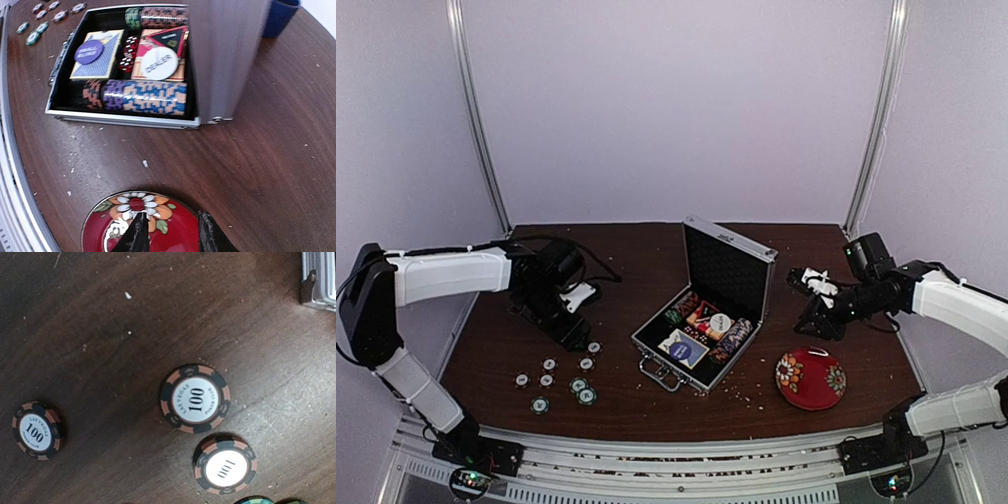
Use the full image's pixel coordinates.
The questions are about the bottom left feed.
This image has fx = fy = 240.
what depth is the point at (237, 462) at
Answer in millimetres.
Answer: 134mm or so.
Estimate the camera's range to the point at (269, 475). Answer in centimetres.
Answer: I'd estimate 14.1cm.
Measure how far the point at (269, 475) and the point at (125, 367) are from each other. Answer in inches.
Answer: About 4.6in.
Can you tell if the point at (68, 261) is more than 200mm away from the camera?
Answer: no
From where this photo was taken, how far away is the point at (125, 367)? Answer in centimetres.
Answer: 13.5cm or so.
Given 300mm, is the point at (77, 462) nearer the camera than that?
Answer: yes
